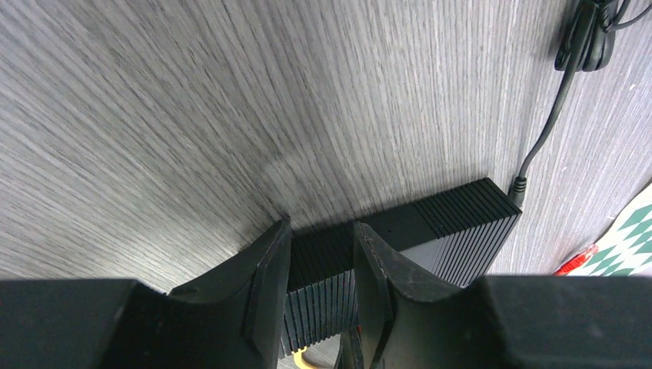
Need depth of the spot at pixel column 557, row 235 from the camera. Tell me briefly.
Close to 29.1 cm.
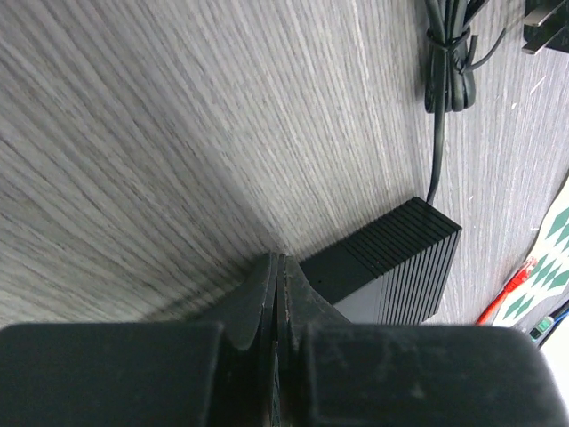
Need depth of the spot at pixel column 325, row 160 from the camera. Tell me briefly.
Close to 13.8 cm.
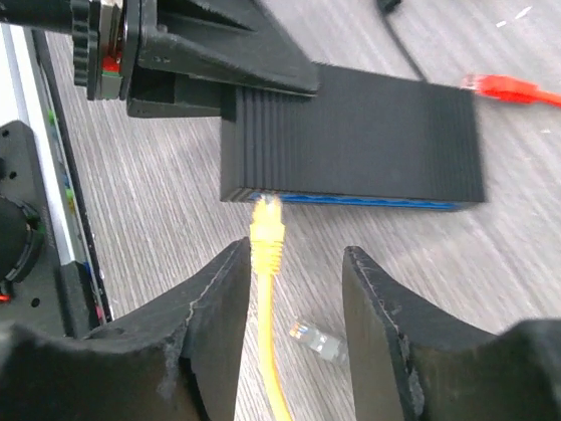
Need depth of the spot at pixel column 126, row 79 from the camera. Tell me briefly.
Close to 18.0 cm.
